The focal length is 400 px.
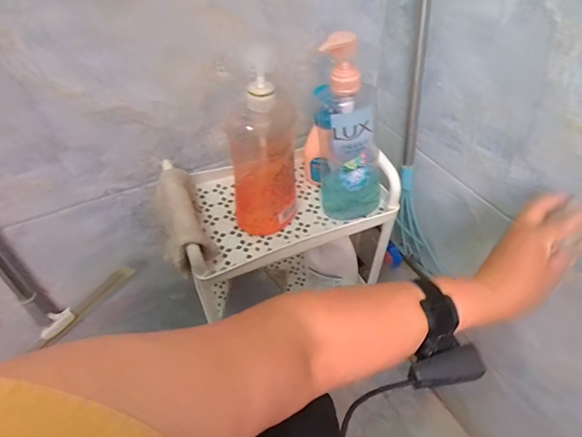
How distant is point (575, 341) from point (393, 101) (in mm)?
477

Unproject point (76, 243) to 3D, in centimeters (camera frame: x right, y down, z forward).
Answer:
(-35.6, 4.1, 69.0)

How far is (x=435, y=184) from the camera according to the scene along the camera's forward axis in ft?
2.323

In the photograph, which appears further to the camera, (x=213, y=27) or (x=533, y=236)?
(x=213, y=27)

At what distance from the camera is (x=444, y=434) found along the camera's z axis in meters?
0.856

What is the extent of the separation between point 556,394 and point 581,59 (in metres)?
0.493

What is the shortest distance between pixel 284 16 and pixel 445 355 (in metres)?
0.508

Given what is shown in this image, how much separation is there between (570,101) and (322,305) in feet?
1.197

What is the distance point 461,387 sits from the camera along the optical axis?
0.884 m

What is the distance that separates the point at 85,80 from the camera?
534 mm

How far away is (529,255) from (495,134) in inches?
7.80

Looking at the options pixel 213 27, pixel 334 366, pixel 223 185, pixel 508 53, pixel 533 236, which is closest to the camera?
pixel 334 366

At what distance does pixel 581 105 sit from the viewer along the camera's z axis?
430 mm

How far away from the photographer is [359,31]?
2.207 feet

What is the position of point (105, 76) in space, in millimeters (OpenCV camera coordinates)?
(-247, -189, 553)

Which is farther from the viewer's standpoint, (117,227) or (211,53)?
(117,227)

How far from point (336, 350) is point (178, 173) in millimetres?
331

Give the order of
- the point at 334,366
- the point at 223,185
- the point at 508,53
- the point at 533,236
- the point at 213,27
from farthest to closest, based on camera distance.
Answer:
1. the point at 223,185
2. the point at 213,27
3. the point at 508,53
4. the point at 533,236
5. the point at 334,366

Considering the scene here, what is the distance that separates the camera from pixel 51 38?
51.3 cm

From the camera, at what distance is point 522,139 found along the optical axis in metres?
0.508

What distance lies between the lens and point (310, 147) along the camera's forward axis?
63.9 centimetres

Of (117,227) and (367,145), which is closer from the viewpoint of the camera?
(367,145)

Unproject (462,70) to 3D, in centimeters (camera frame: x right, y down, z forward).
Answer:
(24.4, -21.0, 56.0)
